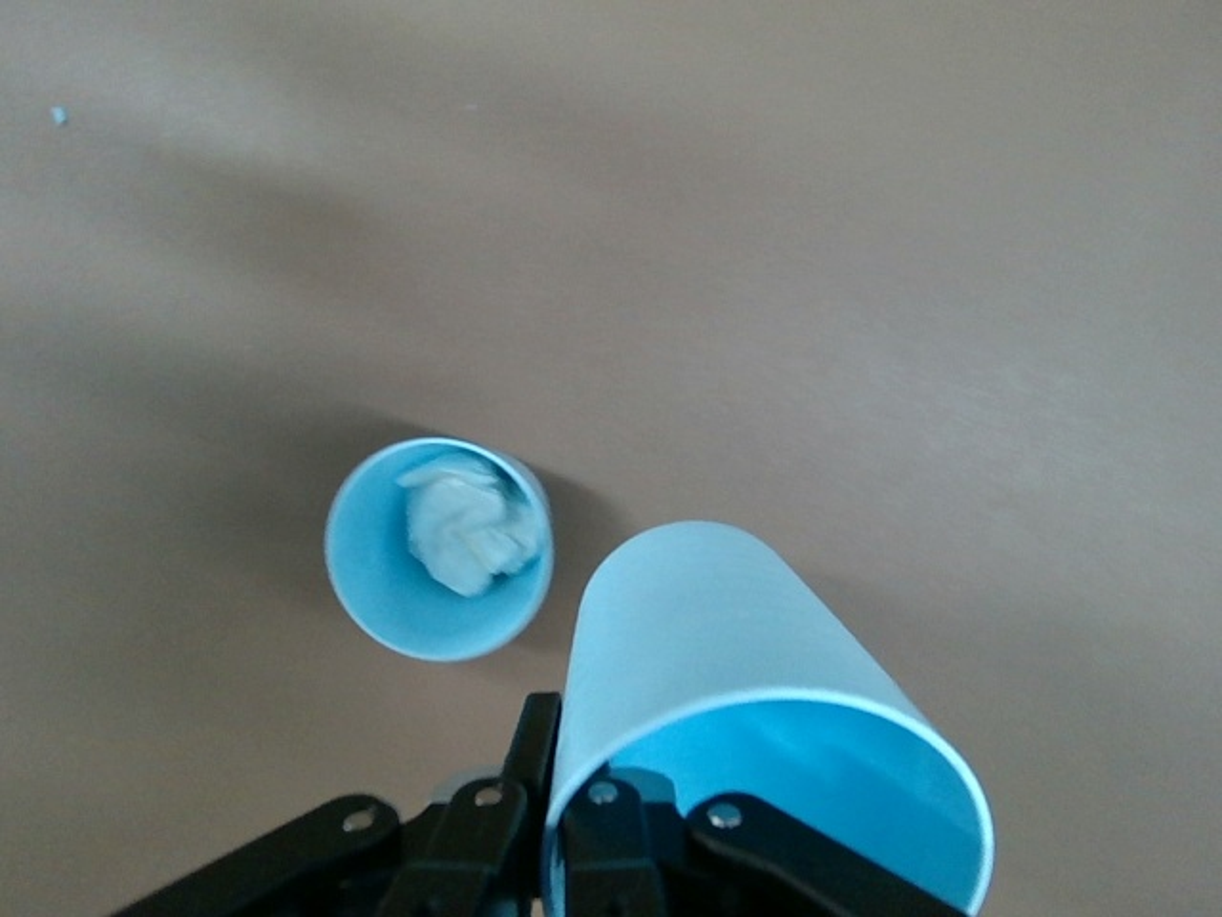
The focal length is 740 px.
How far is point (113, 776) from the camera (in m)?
0.346
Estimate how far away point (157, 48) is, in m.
0.317
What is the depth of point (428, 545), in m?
0.297
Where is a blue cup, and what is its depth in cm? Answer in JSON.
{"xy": [405, 610], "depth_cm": 28.2}
